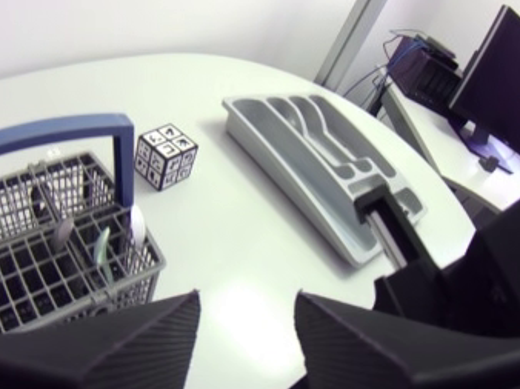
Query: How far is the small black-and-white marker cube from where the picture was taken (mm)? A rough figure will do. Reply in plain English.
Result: Depth: 437 mm.
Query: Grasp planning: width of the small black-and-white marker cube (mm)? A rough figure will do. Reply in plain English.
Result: Best guess: 84 mm.
